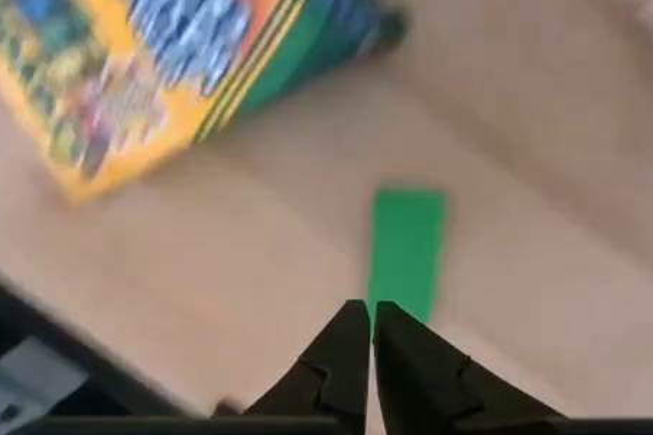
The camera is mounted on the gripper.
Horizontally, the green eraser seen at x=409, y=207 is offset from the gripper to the right.
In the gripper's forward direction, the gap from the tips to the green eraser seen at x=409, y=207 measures 37 millimetres.
